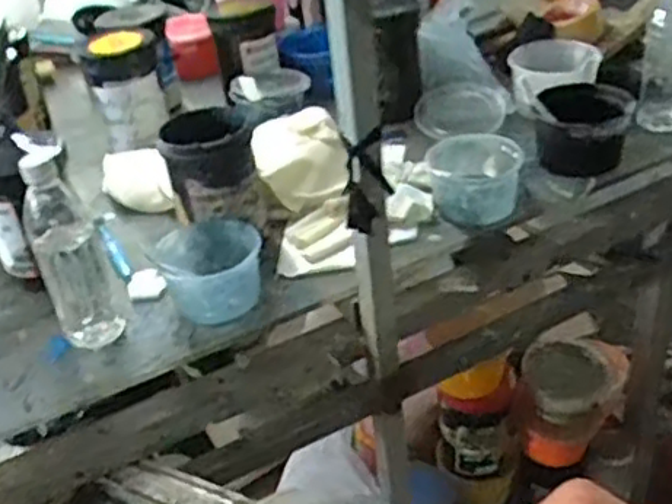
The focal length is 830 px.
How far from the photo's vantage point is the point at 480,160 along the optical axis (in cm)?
106.0

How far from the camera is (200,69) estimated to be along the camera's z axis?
150.5 cm

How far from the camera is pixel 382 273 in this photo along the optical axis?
87.7 centimetres

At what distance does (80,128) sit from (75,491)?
79.8cm

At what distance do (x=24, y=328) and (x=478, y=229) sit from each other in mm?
539

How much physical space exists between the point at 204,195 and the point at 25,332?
25.3 cm

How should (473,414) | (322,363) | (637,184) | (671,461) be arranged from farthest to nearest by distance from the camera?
(671,461), (473,414), (637,184), (322,363)

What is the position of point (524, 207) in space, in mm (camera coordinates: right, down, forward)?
(232, -55, 1017)

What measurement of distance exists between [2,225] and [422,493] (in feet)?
2.554

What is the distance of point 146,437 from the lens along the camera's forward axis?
2.836 ft

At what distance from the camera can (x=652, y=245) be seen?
1103mm

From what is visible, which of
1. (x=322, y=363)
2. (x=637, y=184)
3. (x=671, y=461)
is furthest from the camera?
(x=671, y=461)

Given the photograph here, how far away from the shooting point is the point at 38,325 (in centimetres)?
93.9

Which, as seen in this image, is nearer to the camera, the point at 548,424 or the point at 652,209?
the point at 652,209

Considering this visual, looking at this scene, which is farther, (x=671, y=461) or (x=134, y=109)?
(x=671, y=461)

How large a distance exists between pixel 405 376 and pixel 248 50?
598 mm

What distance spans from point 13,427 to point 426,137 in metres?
0.669

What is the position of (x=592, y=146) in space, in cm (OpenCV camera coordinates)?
(32.2, -13.3, 103.3)

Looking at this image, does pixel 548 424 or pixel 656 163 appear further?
pixel 548 424

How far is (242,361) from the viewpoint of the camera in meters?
0.913

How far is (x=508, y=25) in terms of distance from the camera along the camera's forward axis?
1.357 meters

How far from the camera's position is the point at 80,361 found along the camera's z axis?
88.1cm

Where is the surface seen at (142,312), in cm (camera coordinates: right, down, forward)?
(-22.1, 6.9, 94.2)
